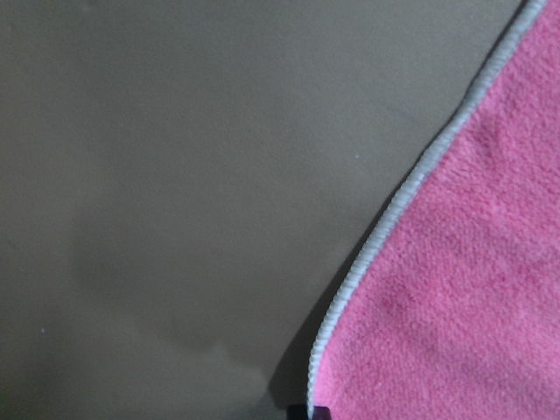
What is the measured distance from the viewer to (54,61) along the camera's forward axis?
5.85 inches

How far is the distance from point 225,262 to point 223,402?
2.30 inches

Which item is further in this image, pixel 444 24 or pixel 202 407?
pixel 202 407

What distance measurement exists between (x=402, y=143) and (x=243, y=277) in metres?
0.08

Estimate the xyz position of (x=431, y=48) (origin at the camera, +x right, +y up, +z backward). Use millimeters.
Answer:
(54, 59, -146)

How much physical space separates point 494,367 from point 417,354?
29 mm

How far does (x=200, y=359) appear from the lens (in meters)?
0.16

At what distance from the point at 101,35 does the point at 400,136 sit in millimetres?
115

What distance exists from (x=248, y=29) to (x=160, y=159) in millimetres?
57

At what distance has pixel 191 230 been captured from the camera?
156mm

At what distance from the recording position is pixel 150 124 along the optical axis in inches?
5.94

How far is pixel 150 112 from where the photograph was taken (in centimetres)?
15.0

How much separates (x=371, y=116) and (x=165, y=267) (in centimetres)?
9.6

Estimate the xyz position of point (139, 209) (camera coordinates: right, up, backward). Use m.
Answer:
(-0.054, 0.001, -0.155)

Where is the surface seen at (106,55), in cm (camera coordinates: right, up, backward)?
(-6.3, 5.7, -14.8)

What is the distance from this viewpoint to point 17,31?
0.15 metres

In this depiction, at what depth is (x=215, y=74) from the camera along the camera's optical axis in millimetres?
148

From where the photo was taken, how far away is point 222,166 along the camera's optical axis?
0.501ft

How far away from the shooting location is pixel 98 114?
5.94 inches
